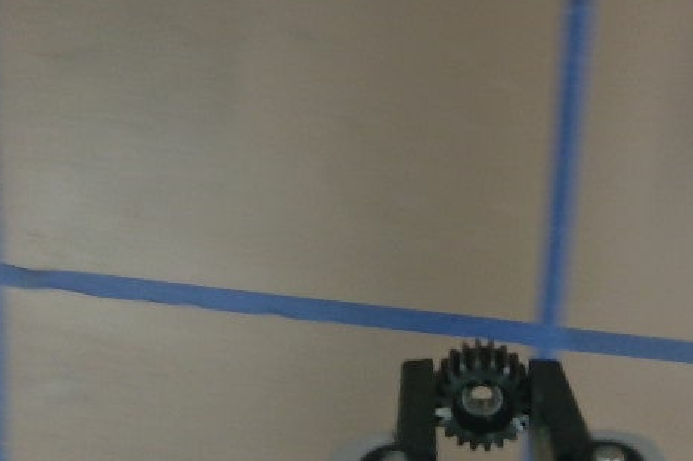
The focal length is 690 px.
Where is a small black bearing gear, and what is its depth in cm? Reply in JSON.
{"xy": [481, 379], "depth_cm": 14.3}
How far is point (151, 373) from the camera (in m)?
0.30
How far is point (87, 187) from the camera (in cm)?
28.6
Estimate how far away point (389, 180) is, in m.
0.28
